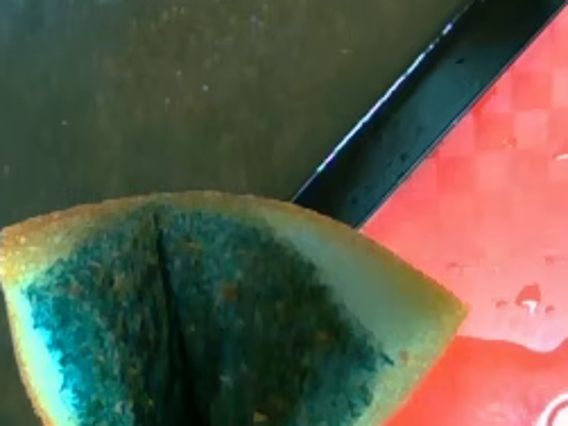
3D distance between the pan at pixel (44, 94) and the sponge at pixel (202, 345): 156 mm
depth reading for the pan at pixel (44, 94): 214 mm
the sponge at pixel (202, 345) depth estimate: 80 mm
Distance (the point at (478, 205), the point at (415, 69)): 51 mm
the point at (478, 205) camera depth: 250 mm
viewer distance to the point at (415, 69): 232 mm
